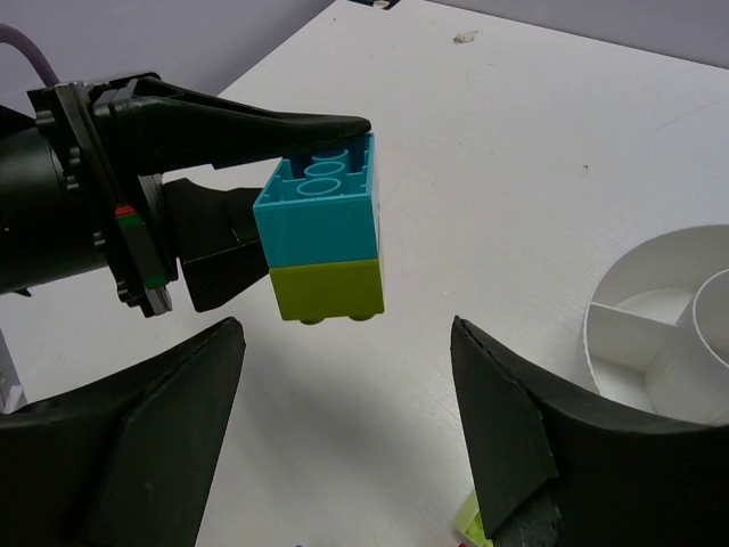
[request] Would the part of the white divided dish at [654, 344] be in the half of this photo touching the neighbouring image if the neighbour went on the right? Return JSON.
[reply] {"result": "yes"}
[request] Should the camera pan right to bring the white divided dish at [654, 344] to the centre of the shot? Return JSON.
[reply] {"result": "yes"}
